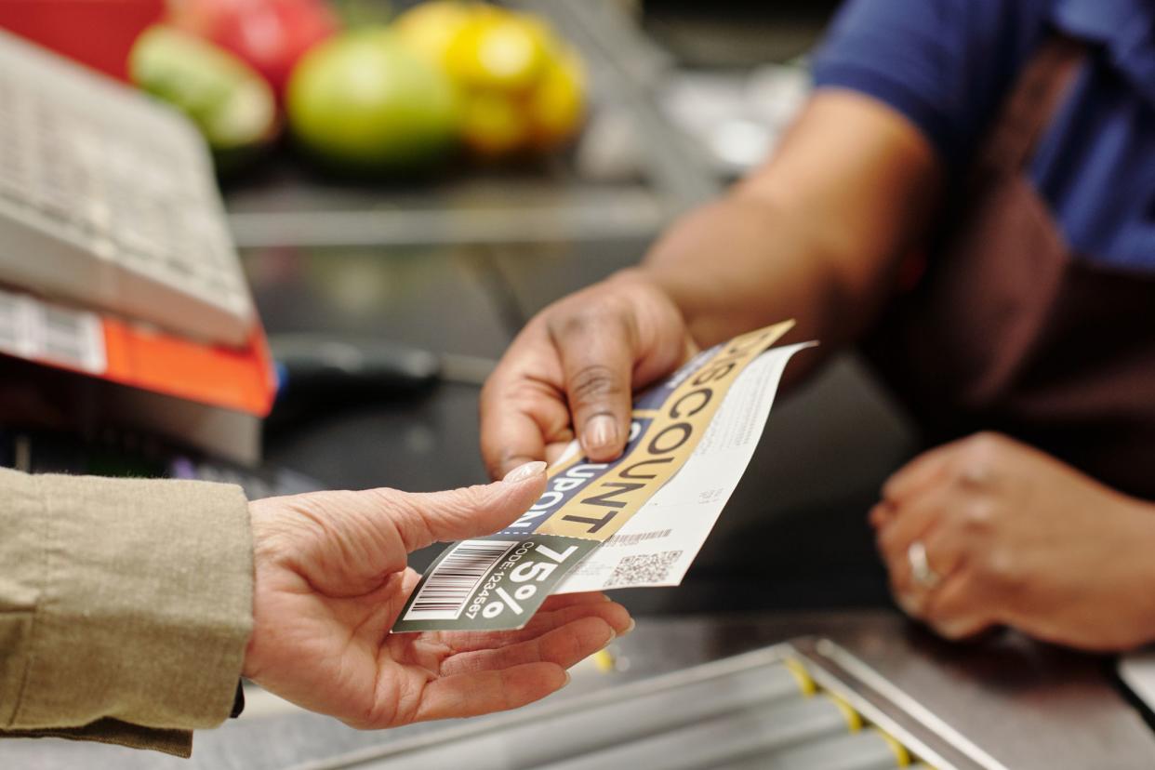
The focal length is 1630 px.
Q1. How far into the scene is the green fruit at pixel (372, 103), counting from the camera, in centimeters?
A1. 102.3 cm

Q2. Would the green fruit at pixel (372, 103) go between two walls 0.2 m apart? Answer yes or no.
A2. Yes

